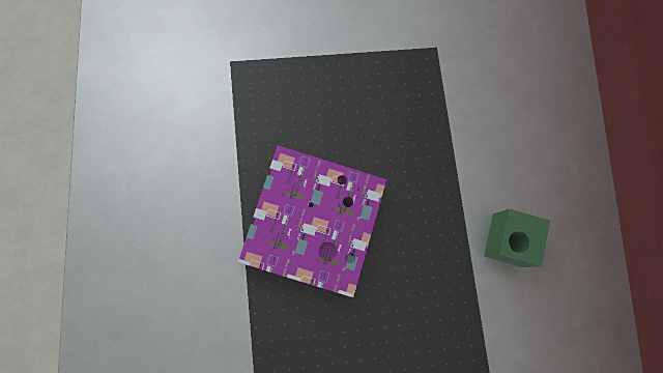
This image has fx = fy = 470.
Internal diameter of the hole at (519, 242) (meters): 0.029
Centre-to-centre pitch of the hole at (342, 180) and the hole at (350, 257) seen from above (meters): 0.103
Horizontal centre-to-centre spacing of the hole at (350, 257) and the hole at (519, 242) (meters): 0.224
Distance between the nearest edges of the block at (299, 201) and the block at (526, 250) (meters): 0.168
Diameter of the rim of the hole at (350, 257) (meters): 0.014
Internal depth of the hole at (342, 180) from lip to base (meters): 0.020
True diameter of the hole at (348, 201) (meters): 0.014
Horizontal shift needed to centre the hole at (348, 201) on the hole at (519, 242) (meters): 0.232
